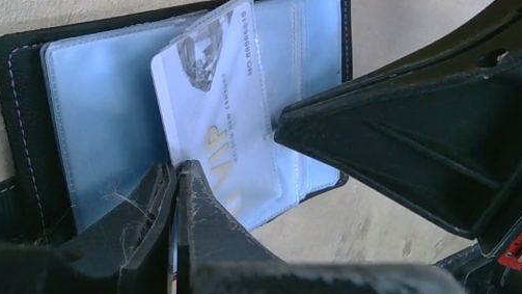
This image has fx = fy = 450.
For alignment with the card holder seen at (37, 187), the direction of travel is left.
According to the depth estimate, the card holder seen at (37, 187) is 12.9 centimetres from the camera.
